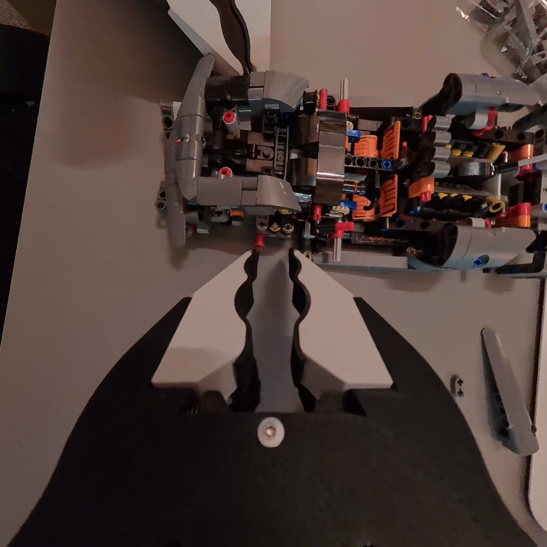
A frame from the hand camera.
Any idea how far the surface at (356, 422) is from the surface at (192, 116)?
a) 79 millimetres
b) 152 millimetres
b
What's the camera's distance to the surface at (224, 202)?
a) 53 millimetres
b) 123 millimetres
c) 81 millimetres
b
How far is the surface at (440, 344) away from the surface at (354, 61)?
a) 124 millimetres
b) 227 millimetres
c) 414 millimetres
d) 756 millimetres
b
Compute the depth of the surface at (356, 422) in camera coordinates.
a) 15 millimetres
b) 51 millimetres
c) 28 millimetres
d) 8 millimetres
b
Report the depth value at the surface at (146, 29).
a) 166 millimetres
b) 311 millimetres
a
Where along the depth axis is the surface at (192, 116), counting from the camera?
a) 124 millimetres
b) 76 millimetres
a
